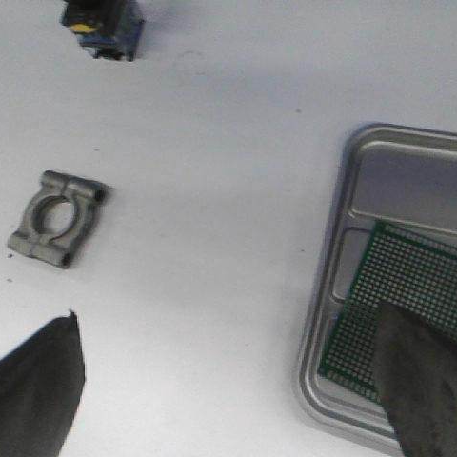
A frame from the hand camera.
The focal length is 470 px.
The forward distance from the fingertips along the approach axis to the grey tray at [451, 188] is 12.7 centimetres.
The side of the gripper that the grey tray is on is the right.
